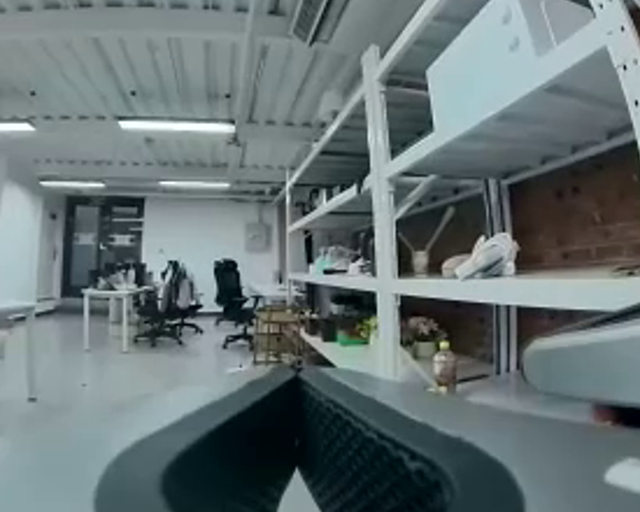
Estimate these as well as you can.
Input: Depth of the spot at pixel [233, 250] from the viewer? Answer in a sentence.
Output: The spot at pixel [233, 250] appears at a camera distance of 6.247 m.
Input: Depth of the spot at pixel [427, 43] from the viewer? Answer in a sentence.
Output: The spot at pixel [427, 43] appears at a camera distance of 1.081 m.
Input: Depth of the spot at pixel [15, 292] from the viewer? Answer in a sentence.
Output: The spot at pixel [15, 292] appears at a camera distance of 4.650 m.
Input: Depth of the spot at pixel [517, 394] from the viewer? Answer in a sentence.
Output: The spot at pixel [517, 394] appears at a camera distance of 1.173 m.
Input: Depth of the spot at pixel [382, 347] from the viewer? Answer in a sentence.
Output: The spot at pixel [382, 347] appears at a camera distance of 1.303 m.
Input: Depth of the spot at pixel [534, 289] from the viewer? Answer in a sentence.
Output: The spot at pixel [534, 289] appears at a camera distance of 0.639 m.
